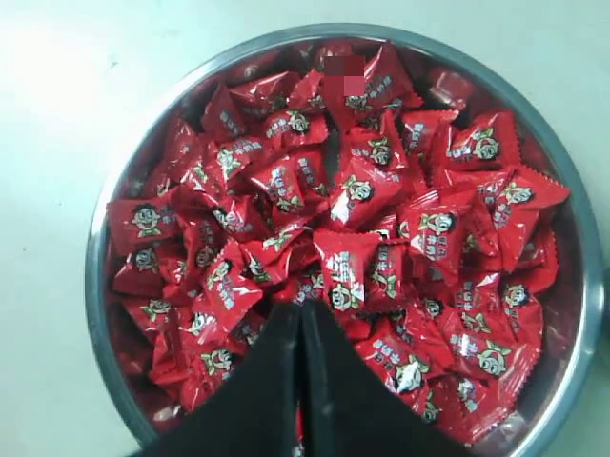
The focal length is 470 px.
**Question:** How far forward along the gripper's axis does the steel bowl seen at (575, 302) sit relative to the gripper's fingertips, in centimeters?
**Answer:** 7.6 centimeters more.

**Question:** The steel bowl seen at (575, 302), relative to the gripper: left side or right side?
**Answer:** Pretty sure it's right.

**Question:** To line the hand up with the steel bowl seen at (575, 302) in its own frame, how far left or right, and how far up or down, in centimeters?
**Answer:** It's 12.0 centimeters right and 3.9 centimeters down.

